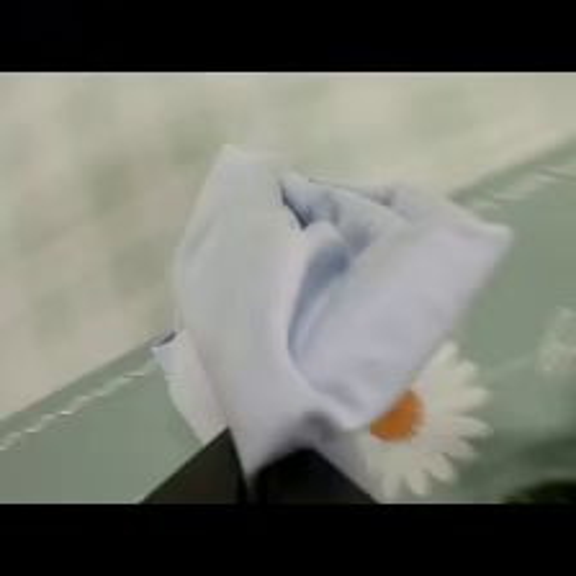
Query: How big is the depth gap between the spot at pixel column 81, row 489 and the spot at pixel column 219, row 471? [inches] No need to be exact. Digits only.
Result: 13
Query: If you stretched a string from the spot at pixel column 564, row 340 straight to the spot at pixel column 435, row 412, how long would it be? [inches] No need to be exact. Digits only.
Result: 4
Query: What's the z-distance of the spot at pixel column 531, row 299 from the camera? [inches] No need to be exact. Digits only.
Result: 15
